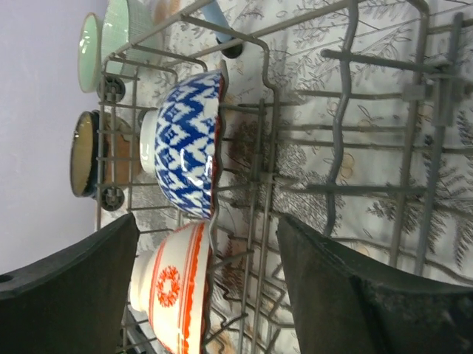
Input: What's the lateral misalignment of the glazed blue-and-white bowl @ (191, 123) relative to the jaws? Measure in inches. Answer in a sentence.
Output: Centering the tool tip on the glazed blue-and-white bowl @ (191, 123) calls for a sideways translation of 0.4 in left.
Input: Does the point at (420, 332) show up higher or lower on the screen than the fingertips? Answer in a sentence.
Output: In the photo, the point at (420, 332) appears lower than the fingertips.
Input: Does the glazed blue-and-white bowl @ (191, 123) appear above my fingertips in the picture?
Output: Yes.
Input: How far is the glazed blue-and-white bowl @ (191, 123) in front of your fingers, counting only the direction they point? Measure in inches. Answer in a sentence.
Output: Along where the gripper points, the separation between its tips and the glazed blue-and-white bowl @ (191, 123) is 2.9 in.
